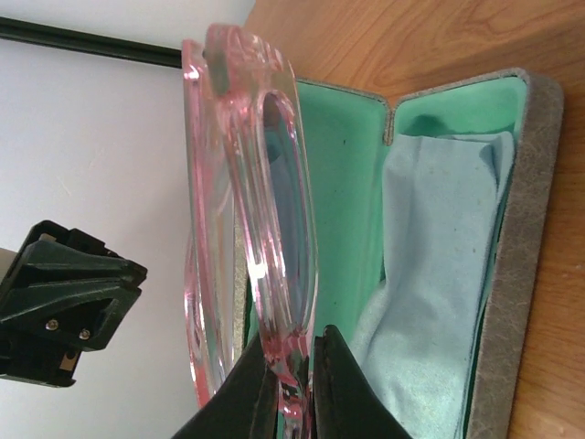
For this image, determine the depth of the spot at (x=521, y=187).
Approximately 0.105 meters
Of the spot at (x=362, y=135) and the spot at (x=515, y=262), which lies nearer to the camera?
The spot at (x=515, y=262)
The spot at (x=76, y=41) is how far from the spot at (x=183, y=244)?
Approximately 0.434 meters
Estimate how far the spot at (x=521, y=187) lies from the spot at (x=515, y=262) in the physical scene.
Approximately 0.023 meters
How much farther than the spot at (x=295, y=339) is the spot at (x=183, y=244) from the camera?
Approximately 0.682 meters
